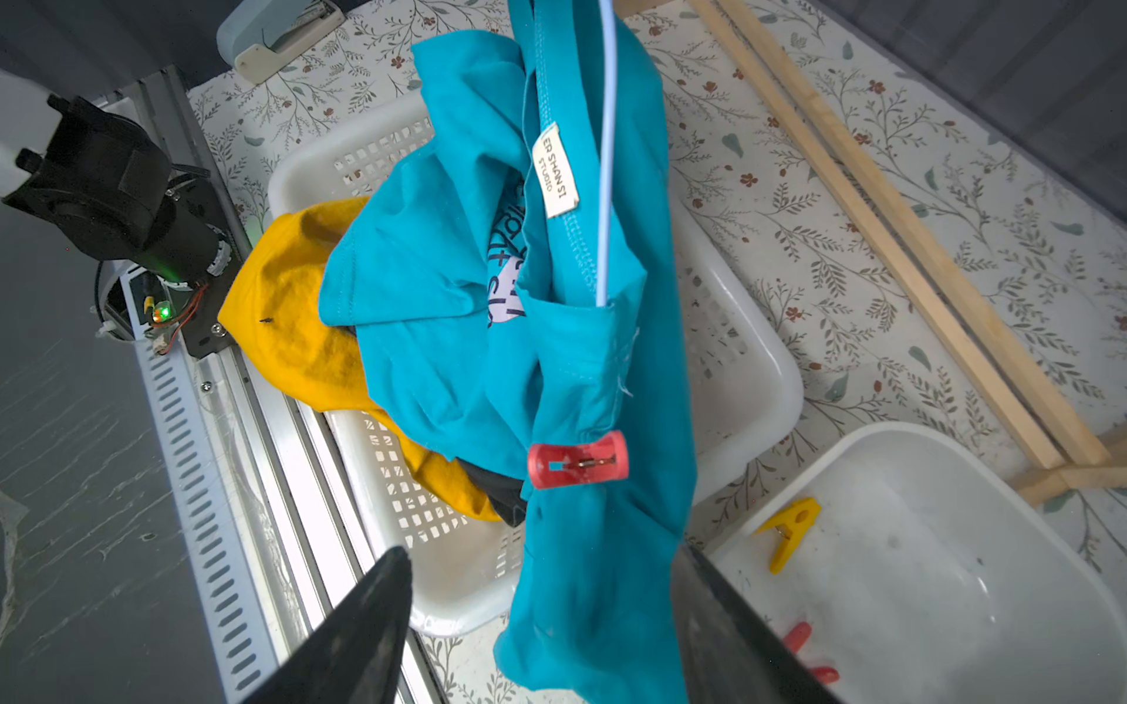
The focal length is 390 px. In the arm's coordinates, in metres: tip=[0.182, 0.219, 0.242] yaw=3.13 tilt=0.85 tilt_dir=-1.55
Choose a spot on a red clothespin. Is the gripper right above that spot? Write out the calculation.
Red clothespin: pixel (592, 463)
Where the gripper would land: (554, 552)
Offset right in the image ≈ 0.013 m
Offset up in the image ≈ 0.027 m
Image right, in the arm's axes = (cos(yaw), sin(yaw)) = (cos(3.13), sin(3.13)) = (-1.000, 0.012)
Image up, in the arm's axes = (-sin(yaw), cos(yaw)) = (-0.012, -1.000)
Move = offset right × image right + offset up × image up = 0.013 × (-1.000, 0.012) + 0.027 × (-0.012, -1.000) = (-0.013, -0.027) m
Target = tip + move = (0.182, 0.219) + (-0.013, -0.027) = (0.169, 0.192) m
Distance to move = √((-0.013)² + (-0.027)²) = 0.030 m
Lined up (within 0.02 m)? 0.030 ≥ 0.02, so no
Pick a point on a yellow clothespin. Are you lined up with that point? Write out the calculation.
Yellow clothespin: pixel (796, 517)
Where the gripper would land: (554, 552)
Offset right in the image ≈ 0.172 m
Offset up in the image ≈ 0.014 m
Image right, in the arm's axes = (cos(yaw), sin(yaw)) = (cos(3.13), sin(3.13)) = (-1.000, 0.012)
Image up, in the arm's axes = (-sin(yaw), cos(yaw)) = (-0.012, -1.000)
Move = offset right × image right + offset up × image up = 0.172 × (-1.000, 0.012) + 0.014 × (-0.012, -1.000) = (-0.172, -0.012) m
Target = tip + move = (0.182, 0.219) + (-0.172, -0.012) = (0.010, 0.207) m
Distance to move = √((-0.172)² + (-0.012)²) = 0.172 m
Lined up (within 0.02 m)? 0.172 ≥ 0.02, so no
